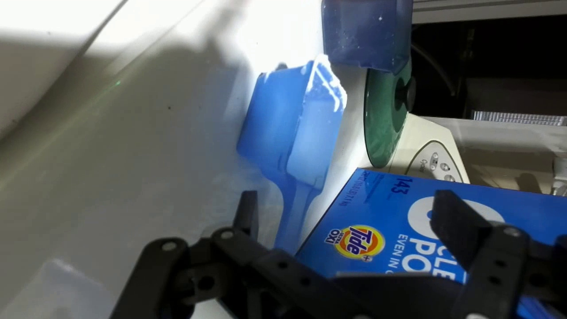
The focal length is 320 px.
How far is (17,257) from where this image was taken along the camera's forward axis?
0.116 m

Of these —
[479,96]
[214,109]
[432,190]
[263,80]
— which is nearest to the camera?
[214,109]

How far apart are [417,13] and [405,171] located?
119.7 centimetres

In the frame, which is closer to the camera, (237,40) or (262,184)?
(237,40)

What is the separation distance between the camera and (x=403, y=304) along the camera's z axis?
0.085 metres

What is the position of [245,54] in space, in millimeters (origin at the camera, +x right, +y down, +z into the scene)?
(-26, -68, 206)

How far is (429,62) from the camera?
6.764ft

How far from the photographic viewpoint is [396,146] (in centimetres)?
56.3

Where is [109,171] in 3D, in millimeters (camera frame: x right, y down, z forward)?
(-76, 4, 140)

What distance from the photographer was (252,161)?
206 mm

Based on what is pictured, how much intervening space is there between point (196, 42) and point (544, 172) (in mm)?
973

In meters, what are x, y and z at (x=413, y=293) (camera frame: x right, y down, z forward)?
(0.035, 0.036, 0.089)

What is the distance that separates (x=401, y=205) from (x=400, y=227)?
35 millimetres

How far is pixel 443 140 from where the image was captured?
24.56 inches

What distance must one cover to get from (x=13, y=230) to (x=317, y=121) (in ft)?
0.523

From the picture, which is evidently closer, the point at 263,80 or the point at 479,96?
the point at 263,80

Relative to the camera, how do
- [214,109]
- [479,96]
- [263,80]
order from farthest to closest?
[479,96] > [263,80] > [214,109]

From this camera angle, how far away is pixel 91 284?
0.457ft

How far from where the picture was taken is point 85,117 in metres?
0.130

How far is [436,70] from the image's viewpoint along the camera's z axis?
2124mm

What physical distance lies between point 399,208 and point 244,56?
9.17 inches

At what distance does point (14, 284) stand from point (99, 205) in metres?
0.038

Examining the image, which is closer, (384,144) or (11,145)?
(11,145)
